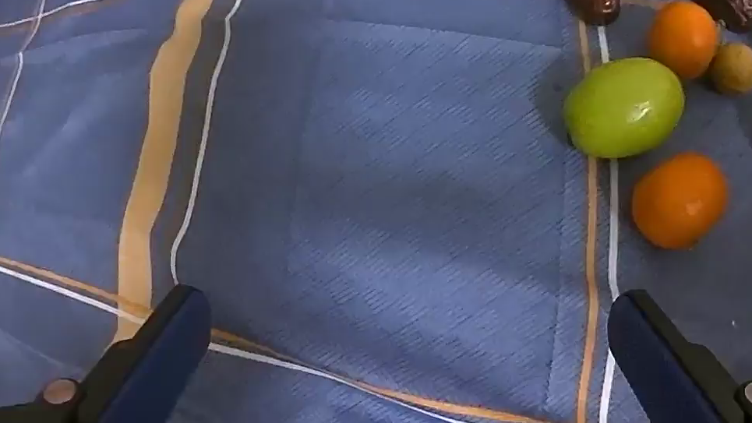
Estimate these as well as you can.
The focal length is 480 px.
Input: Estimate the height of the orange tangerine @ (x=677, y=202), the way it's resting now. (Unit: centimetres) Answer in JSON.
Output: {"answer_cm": 3.1}
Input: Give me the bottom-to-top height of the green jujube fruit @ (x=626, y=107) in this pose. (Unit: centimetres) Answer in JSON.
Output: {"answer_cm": 3.0}
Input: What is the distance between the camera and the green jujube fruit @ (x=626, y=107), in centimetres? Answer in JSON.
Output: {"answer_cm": 16.4}
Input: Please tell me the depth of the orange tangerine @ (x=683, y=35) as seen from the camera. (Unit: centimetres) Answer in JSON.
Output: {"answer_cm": 17.1}
